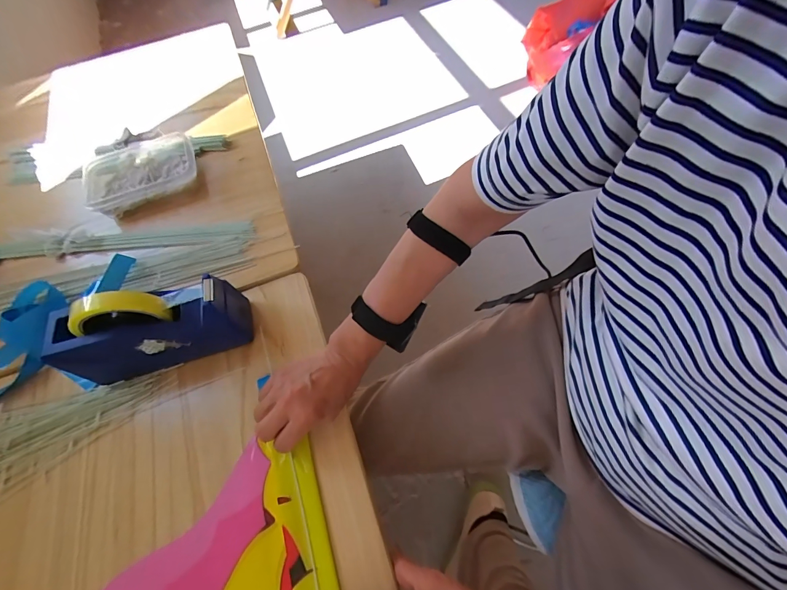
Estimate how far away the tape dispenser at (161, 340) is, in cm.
43.7
